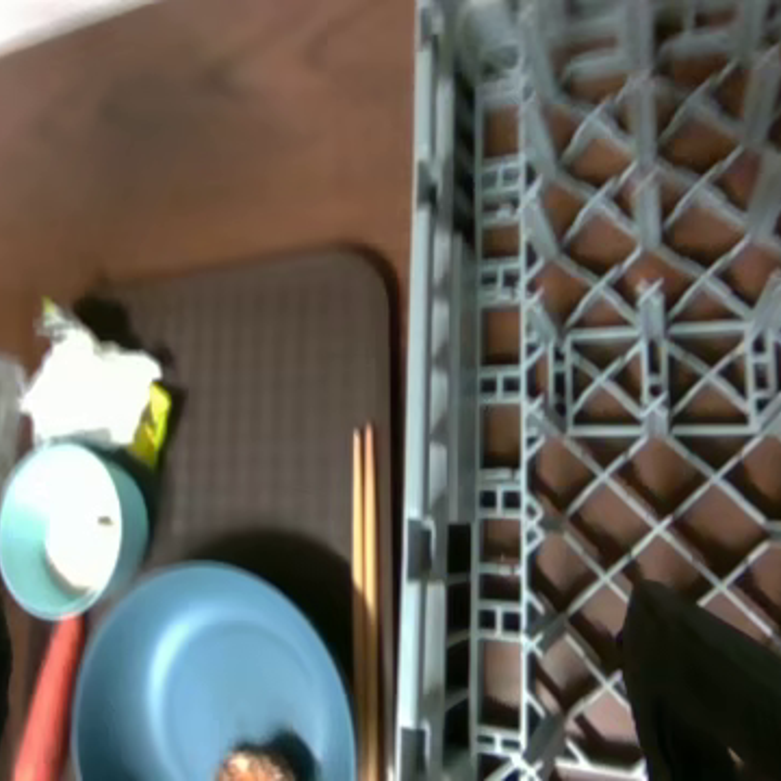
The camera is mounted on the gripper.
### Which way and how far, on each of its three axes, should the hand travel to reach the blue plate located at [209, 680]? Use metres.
Left by 0.078 m / down by 0.308 m / forward by 0.279 m.

